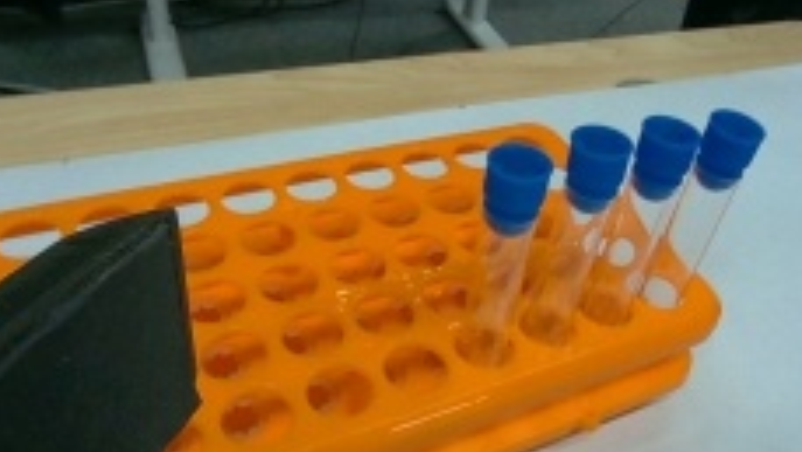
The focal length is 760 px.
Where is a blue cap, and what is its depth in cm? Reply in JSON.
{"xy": [520, 166], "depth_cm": 18.6}
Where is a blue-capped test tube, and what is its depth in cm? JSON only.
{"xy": [600, 148], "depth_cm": 19.5}
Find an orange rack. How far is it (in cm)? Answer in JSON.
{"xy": [348, 418], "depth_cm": 20.1}
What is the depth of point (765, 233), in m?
0.376
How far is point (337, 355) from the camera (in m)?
0.215
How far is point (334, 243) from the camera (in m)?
0.251
